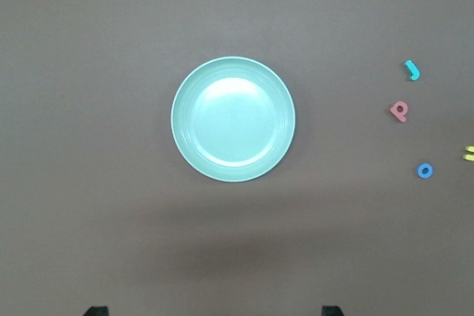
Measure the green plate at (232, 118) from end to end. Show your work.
Actual size ≈ 19.6 cm
Endpoints: (233, 56), (233, 181)
Size in pixels = 181 - 56 = 125 px
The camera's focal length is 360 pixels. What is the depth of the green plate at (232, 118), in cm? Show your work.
Distance from the camera = focal length · actual size / size in pixels = 360 · 19.6 / 125 = 56.4 cm
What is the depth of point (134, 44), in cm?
57.4
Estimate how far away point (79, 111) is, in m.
0.594
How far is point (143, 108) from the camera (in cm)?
59.3
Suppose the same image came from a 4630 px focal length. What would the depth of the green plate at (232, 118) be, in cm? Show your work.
Distance from the camera = focal length · actual size / size in pixels = 4630 · 19.6 / 125 = 726.0 cm
